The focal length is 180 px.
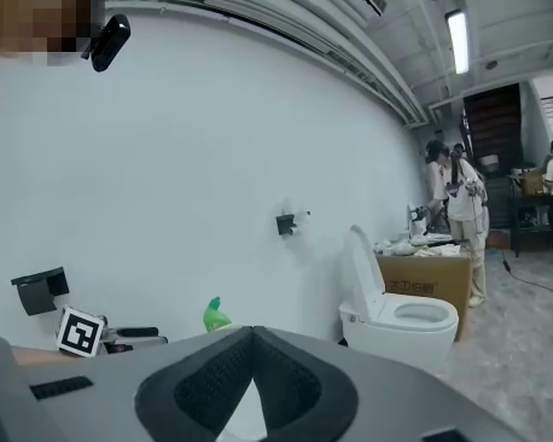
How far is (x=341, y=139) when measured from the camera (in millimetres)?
1524

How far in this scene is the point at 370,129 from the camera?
2.024 m

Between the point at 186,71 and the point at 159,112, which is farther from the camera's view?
the point at 186,71

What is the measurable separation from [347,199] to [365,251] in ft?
1.508

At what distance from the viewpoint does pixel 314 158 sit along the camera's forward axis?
1.248m

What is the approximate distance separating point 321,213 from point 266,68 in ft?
3.589

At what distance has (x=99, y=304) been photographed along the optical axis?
44.2cm

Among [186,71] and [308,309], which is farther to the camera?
[308,309]

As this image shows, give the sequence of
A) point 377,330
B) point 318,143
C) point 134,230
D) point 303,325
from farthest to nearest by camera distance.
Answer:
point 318,143, point 303,325, point 377,330, point 134,230

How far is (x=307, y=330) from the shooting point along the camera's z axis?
41.07 inches

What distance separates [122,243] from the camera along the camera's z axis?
530 millimetres

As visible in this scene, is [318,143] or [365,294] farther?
[318,143]

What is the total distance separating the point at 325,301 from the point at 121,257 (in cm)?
119.4

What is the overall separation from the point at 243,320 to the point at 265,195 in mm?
644

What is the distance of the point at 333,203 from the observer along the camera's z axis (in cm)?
132.4

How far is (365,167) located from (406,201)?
1.428m

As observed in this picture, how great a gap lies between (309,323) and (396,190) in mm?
2197

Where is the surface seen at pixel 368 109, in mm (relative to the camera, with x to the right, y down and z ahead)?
(1248, -1486, 2157)

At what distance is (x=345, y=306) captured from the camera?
104.7cm

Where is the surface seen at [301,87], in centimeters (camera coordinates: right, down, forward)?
(21.7, -105.9, 129.6)

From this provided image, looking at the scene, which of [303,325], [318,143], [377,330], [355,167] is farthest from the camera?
[355,167]

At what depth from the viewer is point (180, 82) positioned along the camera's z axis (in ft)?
2.379

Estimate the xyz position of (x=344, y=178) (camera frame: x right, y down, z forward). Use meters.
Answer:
(0.561, -0.353, 1.466)
